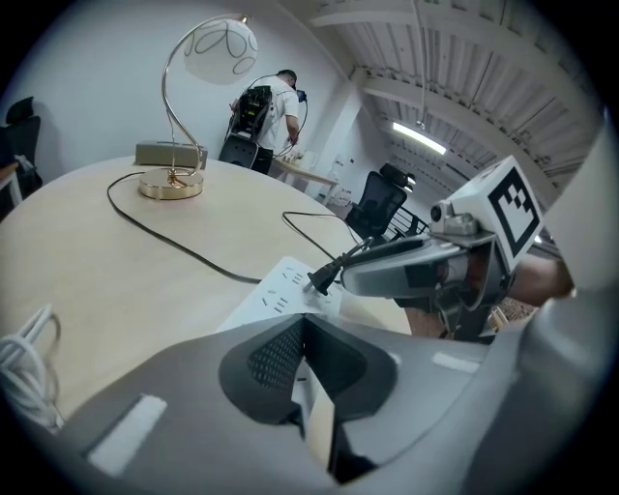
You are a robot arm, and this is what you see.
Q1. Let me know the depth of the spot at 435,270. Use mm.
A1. approx. 85 mm

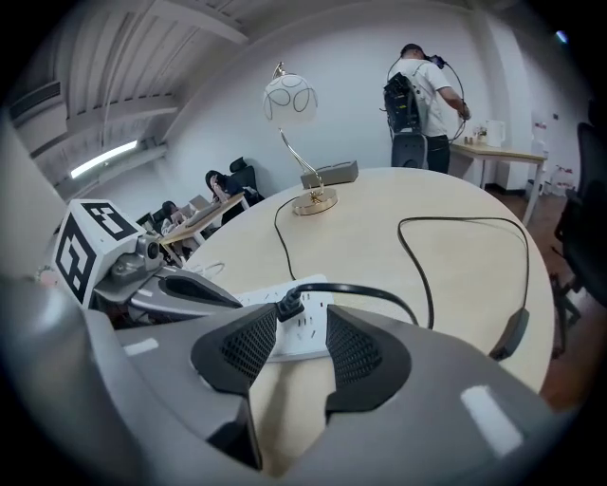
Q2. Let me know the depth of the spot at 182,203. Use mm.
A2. approx. 2782 mm

